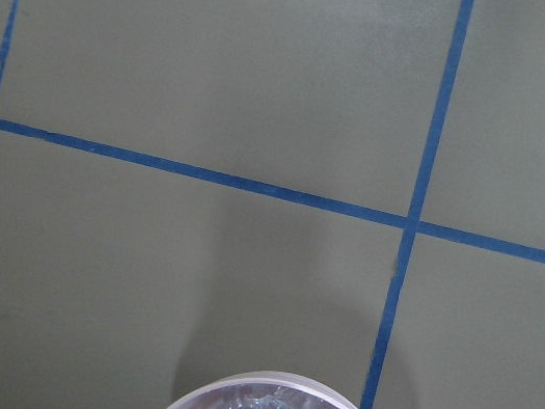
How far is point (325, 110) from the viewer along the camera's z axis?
407mm

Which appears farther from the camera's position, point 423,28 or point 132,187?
point 132,187

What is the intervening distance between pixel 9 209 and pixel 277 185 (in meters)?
0.254

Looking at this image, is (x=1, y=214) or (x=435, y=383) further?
(x=1, y=214)

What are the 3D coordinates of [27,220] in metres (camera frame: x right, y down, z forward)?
(-0.228, 0.015, 0.449)

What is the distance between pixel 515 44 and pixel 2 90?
1.508ft

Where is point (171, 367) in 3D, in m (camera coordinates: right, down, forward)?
(-0.088, 0.143, 0.426)

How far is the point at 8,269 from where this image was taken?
1.481ft

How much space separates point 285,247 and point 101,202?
173 mm

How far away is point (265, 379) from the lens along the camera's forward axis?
1.029 feet

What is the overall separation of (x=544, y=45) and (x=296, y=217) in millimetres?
245

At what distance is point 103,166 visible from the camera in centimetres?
43.8

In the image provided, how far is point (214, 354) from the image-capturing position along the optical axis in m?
0.420

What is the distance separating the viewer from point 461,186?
0.389 m

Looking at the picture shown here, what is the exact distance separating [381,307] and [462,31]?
23.7cm

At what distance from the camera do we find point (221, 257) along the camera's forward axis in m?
0.420

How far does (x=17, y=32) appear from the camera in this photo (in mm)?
452

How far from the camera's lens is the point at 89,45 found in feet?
1.446

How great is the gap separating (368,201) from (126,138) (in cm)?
22.3

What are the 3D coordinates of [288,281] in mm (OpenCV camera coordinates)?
(13, 66, 411)

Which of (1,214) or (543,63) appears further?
(1,214)
